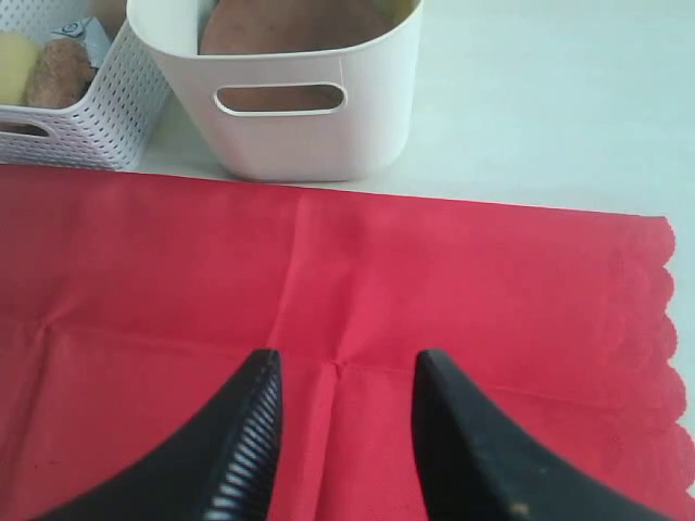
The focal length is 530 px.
Looking at this photo, what's the depth of the cream bin seen at (310, 140)? I need it in cm. Reply in plain English.
Answer:
Roughly 36.3 centimeters from the viewpoint.
Tell the distance of the fingers tips to the red cloth seen at (348, 270). I need it in cm. Reply in plain English.
Answer:
It's 25.5 centimeters.
Where is the cream bin seen at (310, 140) left-right relative to the gripper fingers, and how far? I need it in cm. Reply in plain English.
Answer:
Should be 2.3 centimeters left.
